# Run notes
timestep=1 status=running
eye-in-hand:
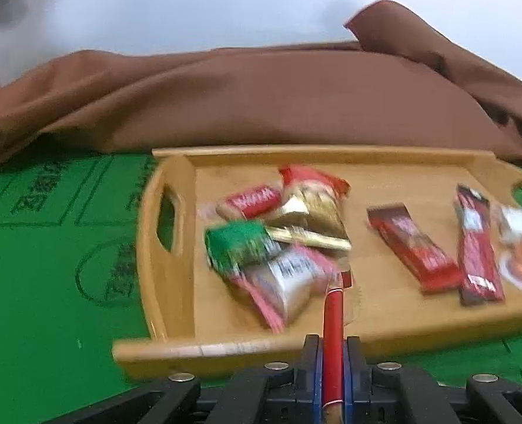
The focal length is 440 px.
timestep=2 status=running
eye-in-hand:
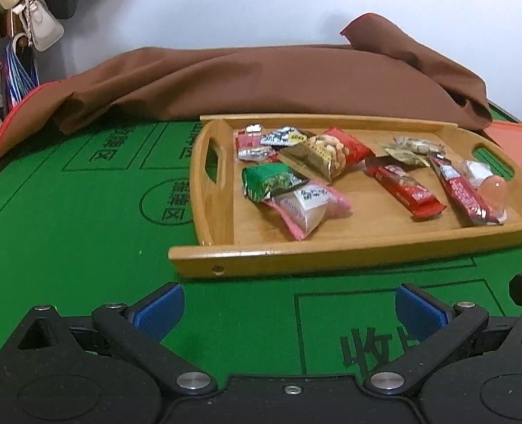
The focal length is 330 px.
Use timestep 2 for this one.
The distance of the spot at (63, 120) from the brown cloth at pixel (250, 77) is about 29.0 cm.
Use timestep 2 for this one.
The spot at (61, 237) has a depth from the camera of 26.0 cm.
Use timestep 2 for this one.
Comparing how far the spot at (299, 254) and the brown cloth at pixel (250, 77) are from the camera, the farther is the brown cloth at pixel (250, 77).
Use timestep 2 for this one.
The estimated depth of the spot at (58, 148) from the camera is 40.5 cm.
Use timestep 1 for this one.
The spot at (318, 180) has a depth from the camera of 33.4 cm.
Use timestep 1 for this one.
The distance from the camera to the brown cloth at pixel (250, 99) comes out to 46.9 cm.
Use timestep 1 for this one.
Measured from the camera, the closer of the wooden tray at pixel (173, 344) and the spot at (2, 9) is the wooden tray at pixel (173, 344).
